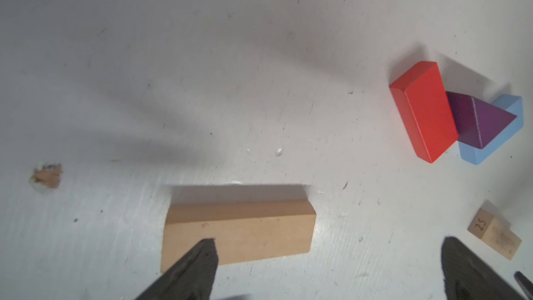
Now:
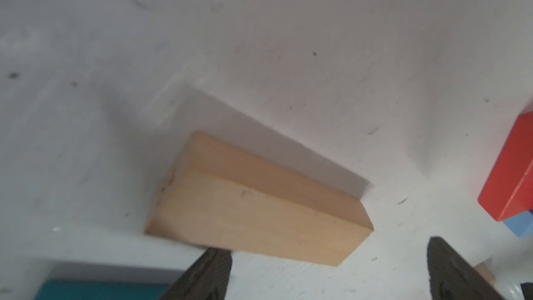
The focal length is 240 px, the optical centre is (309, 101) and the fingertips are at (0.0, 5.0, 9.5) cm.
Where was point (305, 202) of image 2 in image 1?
[249, 216]
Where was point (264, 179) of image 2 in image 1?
[217, 214]
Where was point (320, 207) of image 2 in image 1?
[263, 215]
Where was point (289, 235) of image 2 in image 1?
[252, 241]
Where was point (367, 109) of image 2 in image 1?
[264, 142]
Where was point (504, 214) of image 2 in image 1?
[431, 155]
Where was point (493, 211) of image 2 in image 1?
[426, 157]
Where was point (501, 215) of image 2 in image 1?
[430, 157]
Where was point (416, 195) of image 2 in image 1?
[354, 176]
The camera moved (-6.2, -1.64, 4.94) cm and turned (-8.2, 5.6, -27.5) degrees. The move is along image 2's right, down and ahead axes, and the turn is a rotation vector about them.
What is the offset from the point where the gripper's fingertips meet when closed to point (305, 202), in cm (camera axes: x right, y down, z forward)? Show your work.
Same point in image 1: (249, 216)
Lens distortion: small
Without the rotation = (249, 216) rotated by (8.2, -5.6, 27.5) degrees = (189, 136)
Parallax in x = 189 - 305 = -116 px
Pixels from centre = 189 - 309 = -120 px
Depth = (focal length * move right - pixels from centre * move ahead) / parallax = (240 * (-6.2) - (-120) * 4.94) / (-116) = (-1488 - (-592.8)) / (-116) = -895.2 / (-116) = 7.7 cm
Right of the camera ≈ -0.1 cm
Down from the camera ≈ 3.0 cm
Offset = (right, down, depth) - fingertips = (-0.1, 3.0, 7.7) - (0.0, 5.0, 9.5) = (-0.1, -2.0, -1.8) cm
Between the fingers? no
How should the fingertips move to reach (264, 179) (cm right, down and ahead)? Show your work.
Same point in image 1: (217, 214)
Lens distortion: small
Without the rotation = (217, 214) rotated by (8.2, -5.6, 27.5) degrees = (159, 120)
Parallax in x = 159 - 264 = -105 px
Pixels from centre = 159 - 309 = -150 px
Depth = (focal length * move right - pixels from centre * move ahead) / parallax = (240 * (-6.2) - (-150) * 4.94) / (-105) = (-1488 - (-741)) / (-105) = -747 / (-105) = 7.1 cm
Right of the camera = (x - centre x) * depth / focal length = (264 - 309) * 7.1 / 240 = -1.3 cm
Down from the camera = (y - centre y) * depth / focal length = (179 - 101) * 7.1 / 240 = 2.3 cm
Offset = (right, down, depth) - fingertips = (-1.3, 2.3, 7.1) - (0.0, 5.0, 9.5) = (-1.3, -2.7, -2.4) cm
Between the fingers? no
